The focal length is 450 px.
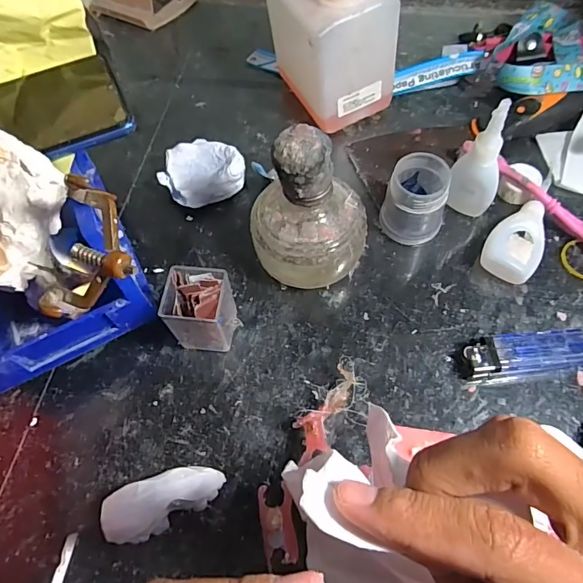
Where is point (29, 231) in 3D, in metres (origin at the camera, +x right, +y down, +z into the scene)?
(-0.136, -0.031, 0.239)

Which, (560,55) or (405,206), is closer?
(405,206)

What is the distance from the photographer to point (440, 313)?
29.5 cm

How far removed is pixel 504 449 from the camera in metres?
0.11

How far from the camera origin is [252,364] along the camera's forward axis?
0.29 metres

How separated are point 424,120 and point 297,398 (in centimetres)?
26.5

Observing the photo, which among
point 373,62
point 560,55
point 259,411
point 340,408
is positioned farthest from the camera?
point 560,55

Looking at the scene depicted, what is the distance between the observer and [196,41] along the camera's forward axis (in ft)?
1.51

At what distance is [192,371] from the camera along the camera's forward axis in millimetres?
288

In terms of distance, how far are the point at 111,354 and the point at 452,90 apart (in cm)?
35.9

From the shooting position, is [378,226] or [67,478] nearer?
[67,478]

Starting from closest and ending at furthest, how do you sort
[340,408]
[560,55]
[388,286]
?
[340,408]
[388,286]
[560,55]

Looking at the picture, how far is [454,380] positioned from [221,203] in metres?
0.21

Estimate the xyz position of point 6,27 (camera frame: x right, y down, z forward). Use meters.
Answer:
(-0.164, -0.152, 0.268)

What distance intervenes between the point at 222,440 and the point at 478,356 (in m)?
0.16

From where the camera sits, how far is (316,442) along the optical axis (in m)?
0.24

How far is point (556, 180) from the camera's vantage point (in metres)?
0.34

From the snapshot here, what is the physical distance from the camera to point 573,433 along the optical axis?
9.86 inches

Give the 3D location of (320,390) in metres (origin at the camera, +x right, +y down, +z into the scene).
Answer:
(0.018, 0.061, 0.273)

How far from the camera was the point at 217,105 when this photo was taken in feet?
1.35

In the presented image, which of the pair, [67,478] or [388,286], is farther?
[388,286]

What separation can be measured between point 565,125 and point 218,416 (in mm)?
347

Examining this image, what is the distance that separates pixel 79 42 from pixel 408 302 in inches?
10.61
